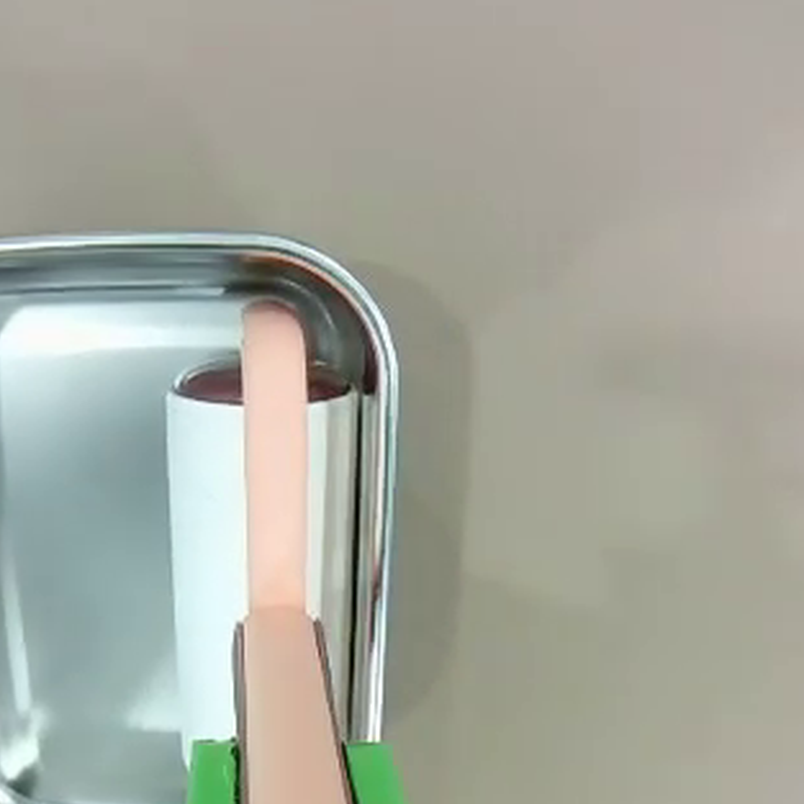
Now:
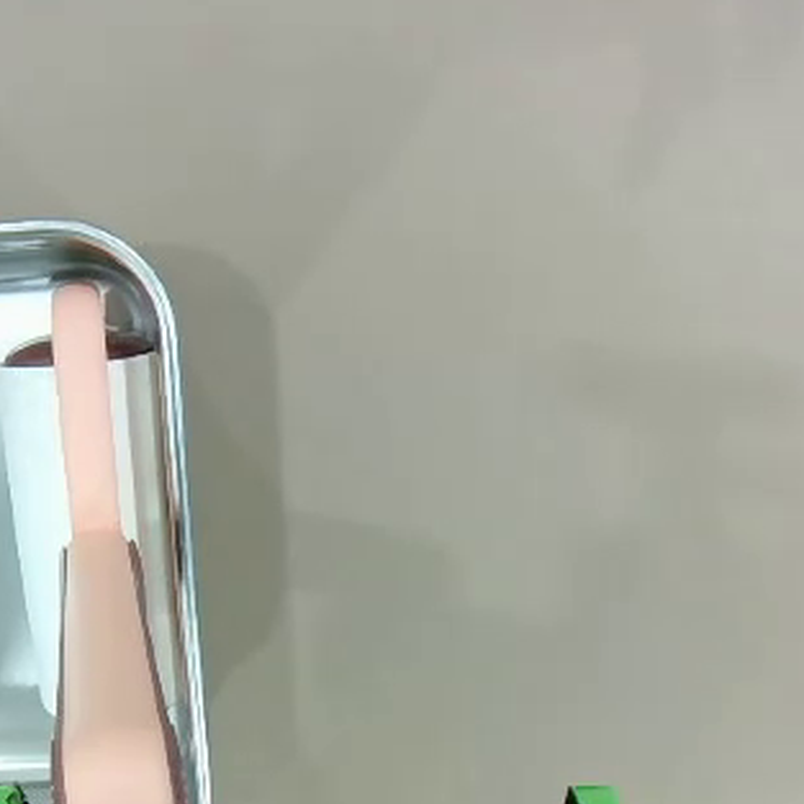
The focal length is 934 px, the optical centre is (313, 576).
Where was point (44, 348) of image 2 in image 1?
[227, 379]
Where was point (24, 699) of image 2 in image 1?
[159, 746]
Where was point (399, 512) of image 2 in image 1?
[581, 574]
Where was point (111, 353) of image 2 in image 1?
[310, 394]
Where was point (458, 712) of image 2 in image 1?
[611, 783]
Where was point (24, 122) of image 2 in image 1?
[202, 103]
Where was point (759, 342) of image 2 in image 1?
out of view
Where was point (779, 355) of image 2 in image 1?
out of view
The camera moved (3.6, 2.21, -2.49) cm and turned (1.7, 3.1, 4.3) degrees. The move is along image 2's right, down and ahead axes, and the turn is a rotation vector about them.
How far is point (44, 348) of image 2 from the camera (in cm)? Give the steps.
In image 1: (227, 379)
Lens distortion: too large to triangulate
Estimated depth ≈ 23.8 cm
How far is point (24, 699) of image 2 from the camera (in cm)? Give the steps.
In image 1: (159, 746)
Lens distortion: too large to triangulate
Estimated depth ≈ 29.6 cm
